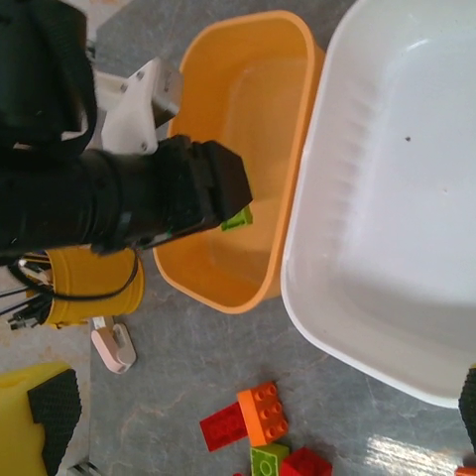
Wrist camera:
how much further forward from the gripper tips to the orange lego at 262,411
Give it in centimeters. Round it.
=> 17
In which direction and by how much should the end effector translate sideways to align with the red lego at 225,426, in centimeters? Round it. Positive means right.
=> -4
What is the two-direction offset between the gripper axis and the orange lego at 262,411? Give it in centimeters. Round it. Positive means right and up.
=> [-1, -22]
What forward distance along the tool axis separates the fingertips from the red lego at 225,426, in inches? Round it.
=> 8
